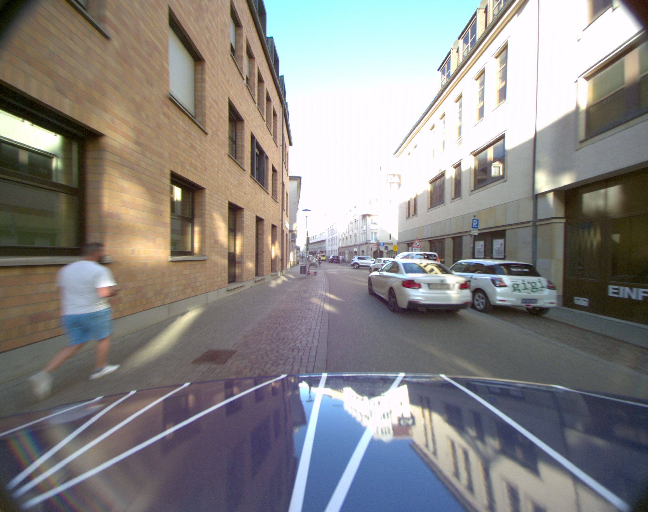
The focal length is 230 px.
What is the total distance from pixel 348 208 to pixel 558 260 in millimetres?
38445

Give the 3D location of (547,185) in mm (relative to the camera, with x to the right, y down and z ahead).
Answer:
(7913, -2481, 8096)

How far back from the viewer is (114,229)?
4.05 meters

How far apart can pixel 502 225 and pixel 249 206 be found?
11441 millimetres

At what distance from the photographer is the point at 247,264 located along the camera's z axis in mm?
10368

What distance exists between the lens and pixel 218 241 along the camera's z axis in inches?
304

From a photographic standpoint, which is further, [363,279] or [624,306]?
[363,279]

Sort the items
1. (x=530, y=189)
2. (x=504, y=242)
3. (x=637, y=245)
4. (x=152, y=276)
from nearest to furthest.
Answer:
(x=152, y=276)
(x=637, y=245)
(x=530, y=189)
(x=504, y=242)

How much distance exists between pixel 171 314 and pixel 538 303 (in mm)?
8967

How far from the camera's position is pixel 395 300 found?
224 inches

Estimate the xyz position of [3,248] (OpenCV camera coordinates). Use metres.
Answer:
(-4.10, -0.09, 2.95)

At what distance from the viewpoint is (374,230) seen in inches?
1395

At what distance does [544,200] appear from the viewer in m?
8.31

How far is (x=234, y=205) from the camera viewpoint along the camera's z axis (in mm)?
8894

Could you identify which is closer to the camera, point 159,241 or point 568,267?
point 159,241

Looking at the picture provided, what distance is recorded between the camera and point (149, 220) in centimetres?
484

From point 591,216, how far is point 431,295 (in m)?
6.80

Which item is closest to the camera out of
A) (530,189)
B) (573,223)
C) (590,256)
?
(590,256)

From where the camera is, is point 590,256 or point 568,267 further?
point 568,267

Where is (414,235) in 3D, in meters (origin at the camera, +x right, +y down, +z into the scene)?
(7.81, -1.74, 19.74)

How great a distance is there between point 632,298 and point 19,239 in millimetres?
12906

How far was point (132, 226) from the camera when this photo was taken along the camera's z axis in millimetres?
4420

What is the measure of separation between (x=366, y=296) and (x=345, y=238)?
42.0 m
